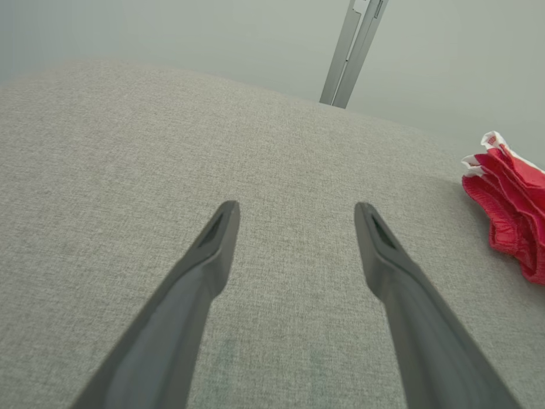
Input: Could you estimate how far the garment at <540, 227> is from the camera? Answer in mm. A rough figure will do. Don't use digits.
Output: Two hundred seven millimetres.
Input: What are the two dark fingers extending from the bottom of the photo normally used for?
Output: Grasping and holding objects.
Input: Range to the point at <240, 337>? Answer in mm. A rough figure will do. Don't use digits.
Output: One hundred sixty millimetres.
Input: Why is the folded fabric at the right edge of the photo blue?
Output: The folded fabric at the right edge is red with white edging, not blue.
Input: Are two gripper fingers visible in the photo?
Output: Yes, two are visible.
